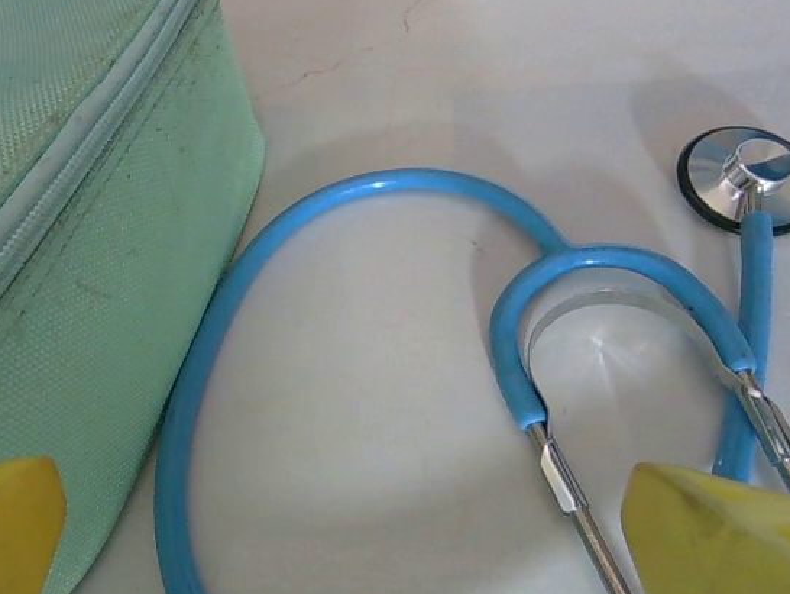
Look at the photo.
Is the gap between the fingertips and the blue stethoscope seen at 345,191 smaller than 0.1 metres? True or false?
false
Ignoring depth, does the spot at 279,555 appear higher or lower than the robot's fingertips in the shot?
lower
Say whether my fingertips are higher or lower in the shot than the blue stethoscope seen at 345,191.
lower
